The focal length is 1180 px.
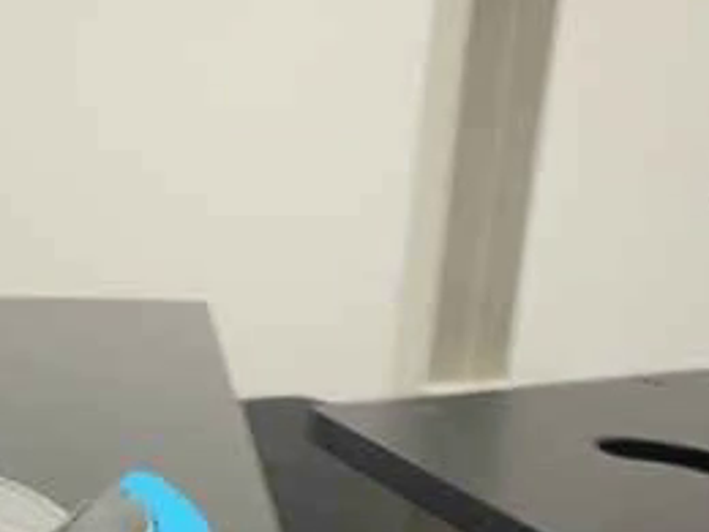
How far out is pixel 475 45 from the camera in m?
0.438

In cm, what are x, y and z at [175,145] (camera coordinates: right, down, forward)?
(-15.5, -10.5, 103.5)

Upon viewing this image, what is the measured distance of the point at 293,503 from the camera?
713 millimetres

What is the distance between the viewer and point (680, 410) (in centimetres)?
42.2

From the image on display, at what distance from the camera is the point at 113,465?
1.285 feet

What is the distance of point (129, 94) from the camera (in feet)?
3.343

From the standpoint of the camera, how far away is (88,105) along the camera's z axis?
1014 mm

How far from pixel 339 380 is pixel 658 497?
0.780 metres

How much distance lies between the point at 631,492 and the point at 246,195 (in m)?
0.752

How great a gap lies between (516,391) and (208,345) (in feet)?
0.630

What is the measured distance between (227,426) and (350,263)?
644 mm

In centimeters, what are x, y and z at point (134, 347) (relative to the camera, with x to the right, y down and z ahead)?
(-10.4, 3.8, 55.7)

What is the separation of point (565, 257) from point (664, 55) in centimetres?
17.9

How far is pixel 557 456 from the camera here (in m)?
0.360

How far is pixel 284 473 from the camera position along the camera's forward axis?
2.521 feet

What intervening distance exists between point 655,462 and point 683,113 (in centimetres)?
75.3

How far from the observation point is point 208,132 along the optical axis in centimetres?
104.0

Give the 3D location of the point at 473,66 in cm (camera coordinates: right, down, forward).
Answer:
(4.0, -6.9, 43.9)
